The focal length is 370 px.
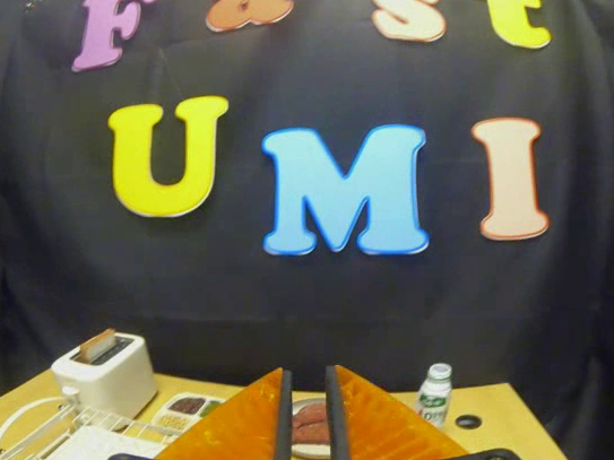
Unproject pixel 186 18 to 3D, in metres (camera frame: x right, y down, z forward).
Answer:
(-0.285, -0.565, 0.700)

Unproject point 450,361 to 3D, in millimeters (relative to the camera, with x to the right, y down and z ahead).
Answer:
(321, 339, 741)

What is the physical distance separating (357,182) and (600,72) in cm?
67.5

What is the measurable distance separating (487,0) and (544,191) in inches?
20.90

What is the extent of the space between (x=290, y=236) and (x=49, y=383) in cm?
67.6

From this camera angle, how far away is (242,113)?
2.354 feet

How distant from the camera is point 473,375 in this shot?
2.426ft

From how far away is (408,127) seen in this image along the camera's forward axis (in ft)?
2.263

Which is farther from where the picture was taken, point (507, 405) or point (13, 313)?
point (13, 313)

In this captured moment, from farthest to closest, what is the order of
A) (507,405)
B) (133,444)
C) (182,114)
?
1. (182,114)
2. (507,405)
3. (133,444)

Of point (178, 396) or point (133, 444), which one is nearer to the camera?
point (133, 444)

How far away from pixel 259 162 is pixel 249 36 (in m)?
0.326

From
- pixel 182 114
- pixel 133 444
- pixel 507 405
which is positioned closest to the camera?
pixel 133 444

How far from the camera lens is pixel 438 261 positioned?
720mm

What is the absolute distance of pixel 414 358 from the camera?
748mm

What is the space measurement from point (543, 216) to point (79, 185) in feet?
3.486

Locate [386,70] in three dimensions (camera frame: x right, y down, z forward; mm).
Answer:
(161, -373, 680)

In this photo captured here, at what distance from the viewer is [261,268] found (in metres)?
0.755

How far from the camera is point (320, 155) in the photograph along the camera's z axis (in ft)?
2.338

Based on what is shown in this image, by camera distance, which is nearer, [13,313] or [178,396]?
[178,396]

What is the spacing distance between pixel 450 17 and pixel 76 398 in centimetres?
113.9

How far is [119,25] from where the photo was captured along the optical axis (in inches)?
28.04

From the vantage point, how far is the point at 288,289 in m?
0.755
